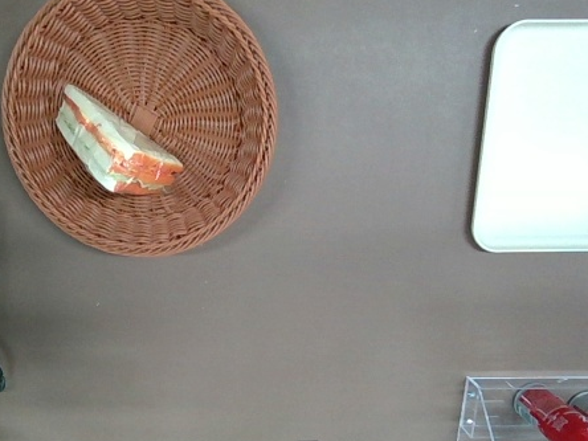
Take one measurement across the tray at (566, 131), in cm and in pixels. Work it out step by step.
Actual span ~ 26.9 cm
Edge pixels: (556, 20), (556, 250)
Span in the image = 250 - 20 = 230 px
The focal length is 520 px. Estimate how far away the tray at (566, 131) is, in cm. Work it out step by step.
Depth = focal length * actual span / span in the image = 520 * 26.9 / 230 = 60.8 cm
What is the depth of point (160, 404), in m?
0.694
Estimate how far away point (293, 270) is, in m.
0.648
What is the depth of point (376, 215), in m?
0.631
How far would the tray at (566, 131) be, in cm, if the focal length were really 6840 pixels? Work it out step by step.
Depth = focal length * actual span / span in the image = 6840 * 26.9 / 230 = 800.0 cm
